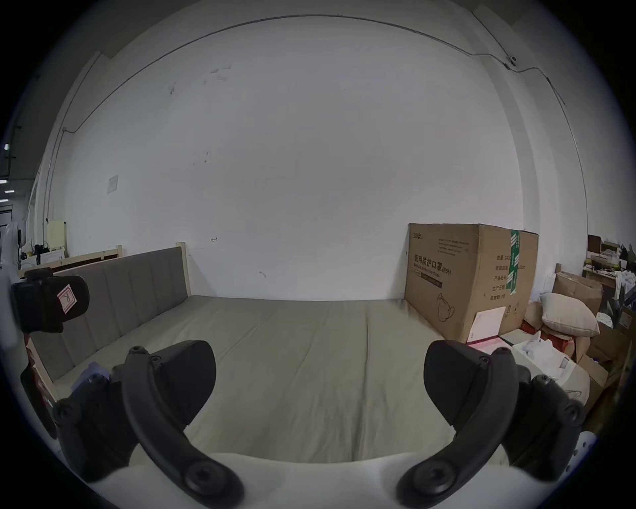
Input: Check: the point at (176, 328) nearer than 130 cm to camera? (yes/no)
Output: Yes.
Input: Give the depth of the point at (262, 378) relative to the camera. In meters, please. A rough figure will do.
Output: Roughly 0.48 m.
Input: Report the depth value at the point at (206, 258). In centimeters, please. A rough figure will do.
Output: Somewhere near 114 cm.
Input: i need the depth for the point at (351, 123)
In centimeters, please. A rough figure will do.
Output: 100 cm, roughly.
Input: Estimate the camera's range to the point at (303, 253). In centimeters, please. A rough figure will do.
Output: Its depth is about 113 cm.
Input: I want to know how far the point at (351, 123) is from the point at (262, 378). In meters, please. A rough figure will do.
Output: About 1.38 m.
